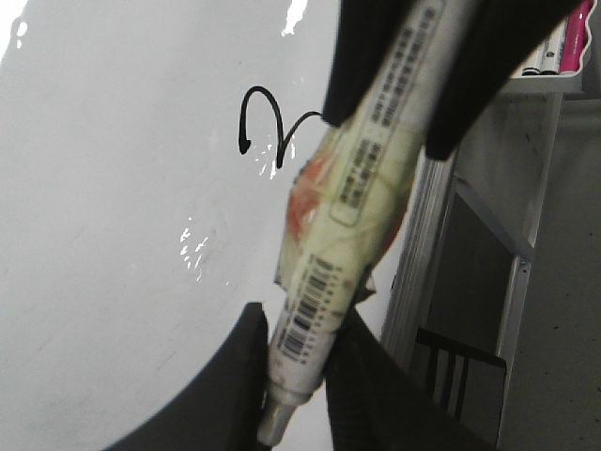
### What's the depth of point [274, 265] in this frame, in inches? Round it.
10

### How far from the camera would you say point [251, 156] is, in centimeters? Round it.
27

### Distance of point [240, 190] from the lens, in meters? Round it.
0.27

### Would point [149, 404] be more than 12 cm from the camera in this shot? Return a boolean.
true

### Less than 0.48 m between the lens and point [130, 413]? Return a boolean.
true

